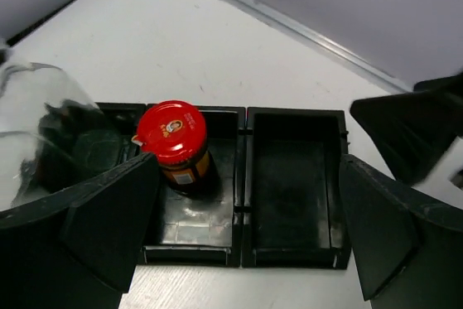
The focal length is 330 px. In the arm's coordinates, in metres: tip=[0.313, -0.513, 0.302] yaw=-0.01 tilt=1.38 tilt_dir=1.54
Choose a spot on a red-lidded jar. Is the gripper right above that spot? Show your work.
Red-lidded jar: pixel (171, 128)
Going straight down, the gripper lands at: (241, 237)
Error right in the picture ≈ -0.071 m
Error up in the picture ≈ 0.088 m
Picture right, in the arm's axes = (cos(yaw), sin(yaw)) = (cos(-0.01), sin(-0.01)) = (1.000, -0.010)
Picture up, in the arm's axes = (-sin(yaw), cos(yaw)) = (0.010, 1.000)
Move = error right * picture right + error up * picture up = -0.071 * (1.000, -0.010) + 0.088 * (0.010, 1.000) = (-0.070, 0.089) m
New position = tip + move = (0.313, -0.513) + (-0.070, 0.089) = (0.243, -0.424) m
Distance to move = sqrt((-0.070)^2 + 0.089^2) = 0.113 m
Lined up (within 0.02 m)? 0.113 >= 0.02, so no
